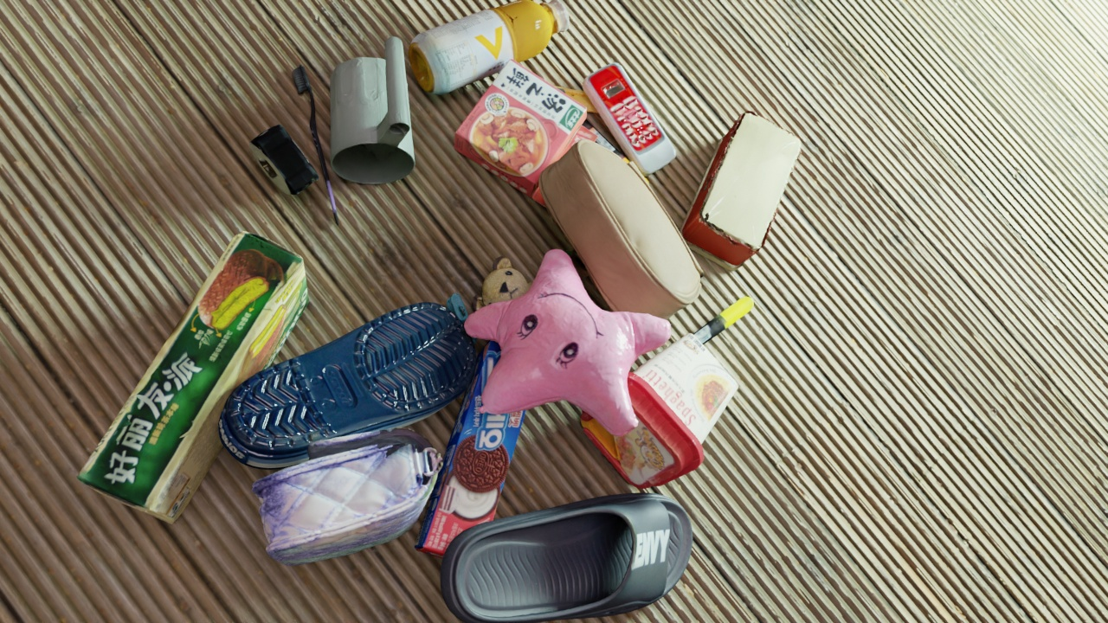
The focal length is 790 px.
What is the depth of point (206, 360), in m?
0.655
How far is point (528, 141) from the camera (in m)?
0.852
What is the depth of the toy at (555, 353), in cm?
72.2
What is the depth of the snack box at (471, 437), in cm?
75.5
